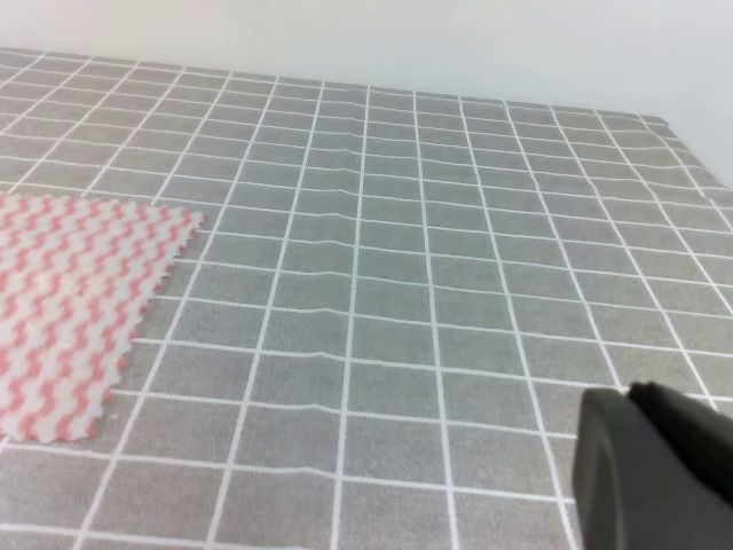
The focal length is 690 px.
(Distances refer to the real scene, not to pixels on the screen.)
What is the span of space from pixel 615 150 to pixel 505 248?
254mm

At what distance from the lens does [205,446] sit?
307 mm

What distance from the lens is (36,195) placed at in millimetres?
479

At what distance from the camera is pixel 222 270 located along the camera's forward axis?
42.5 cm

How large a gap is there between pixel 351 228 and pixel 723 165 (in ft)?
1.71

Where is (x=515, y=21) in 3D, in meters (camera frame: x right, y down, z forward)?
(0.164, -0.277, 0.712)

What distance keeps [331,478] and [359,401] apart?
2.01 inches

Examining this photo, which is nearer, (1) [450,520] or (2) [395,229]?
(1) [450,520]

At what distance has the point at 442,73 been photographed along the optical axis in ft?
2.45

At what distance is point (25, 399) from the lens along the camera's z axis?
12.57 inches

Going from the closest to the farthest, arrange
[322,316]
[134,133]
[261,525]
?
[261,525] → [322,316] → [134,133]

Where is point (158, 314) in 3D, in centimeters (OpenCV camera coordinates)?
(-10.7, 1.1, 38.2)

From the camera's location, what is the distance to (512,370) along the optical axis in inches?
14.70

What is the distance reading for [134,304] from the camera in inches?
15.27

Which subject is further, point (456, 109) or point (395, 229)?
point (456, 109)

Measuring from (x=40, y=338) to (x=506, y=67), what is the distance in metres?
0.56

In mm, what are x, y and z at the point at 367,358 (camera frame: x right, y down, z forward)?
(7, 33, 369)

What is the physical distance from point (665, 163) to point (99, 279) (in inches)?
20.44

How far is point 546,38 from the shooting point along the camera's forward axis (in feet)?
2.37

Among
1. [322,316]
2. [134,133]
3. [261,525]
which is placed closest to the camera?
[261,525]

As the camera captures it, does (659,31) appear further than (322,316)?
Yes

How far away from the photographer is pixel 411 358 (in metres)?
0.37

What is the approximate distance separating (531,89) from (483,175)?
221 mm
